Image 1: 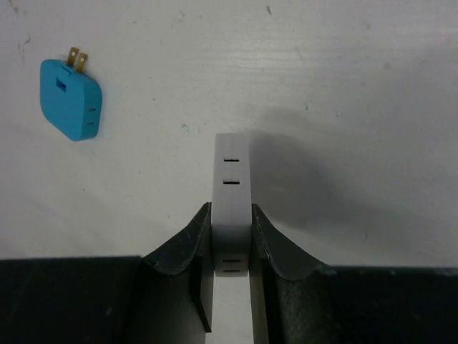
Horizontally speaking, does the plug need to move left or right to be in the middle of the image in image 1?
right

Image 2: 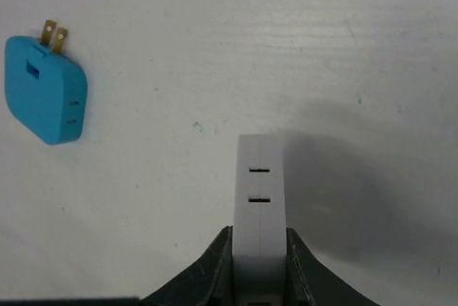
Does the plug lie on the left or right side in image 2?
left

